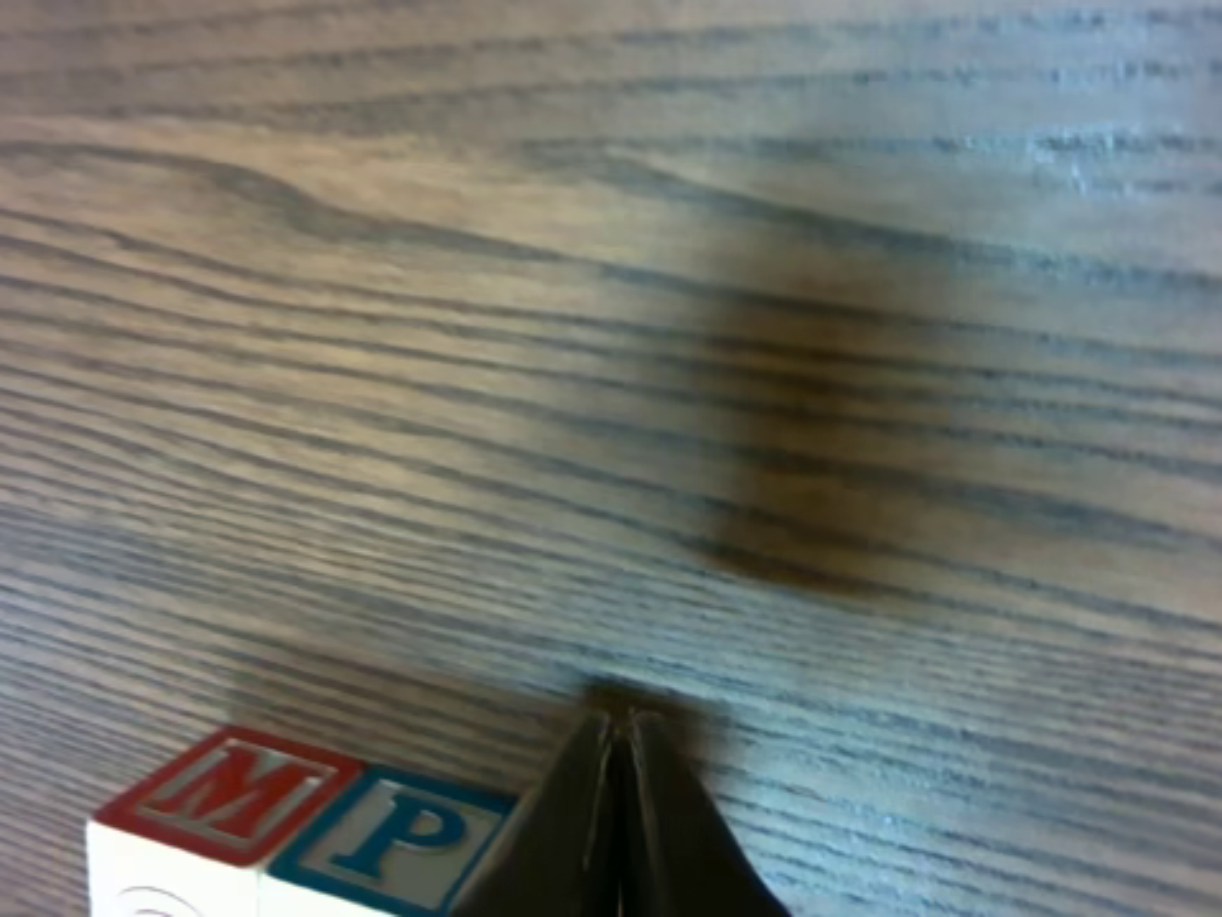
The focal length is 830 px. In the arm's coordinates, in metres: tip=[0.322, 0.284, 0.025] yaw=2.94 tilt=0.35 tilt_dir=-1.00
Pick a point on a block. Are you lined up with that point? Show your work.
Block: at (184, 839)
Where the gripper would land: (668, 650)
Gap right in the image ≈ -0.068 m
Gap up in the image ≈ -0.028 m
Image right, in the arm's axes = (cos(yaw), sin(yaw)) = (cos(2.94), sin(2.94)) = (-0.980, 0.200)
Image up, in the arm's axes = (-sin(yaw), cos(yaw)) = (-0.200, -0.980)
Move = gap right × image right + gap up × image up = -0.068 × (-0.980, 0.200) + (-0.028) × (-0.200, -0.980) = (0.072, 0.014) m
New position = tip + move = (0.322, 0.284) + (0.072, 0.014) = (0.394, 0.298) m
Distance to move = √(0.072² + 0.014²) = 0.073 m
Lined up (within 0.02 m)? 0.073 ≥ 0.02, so no
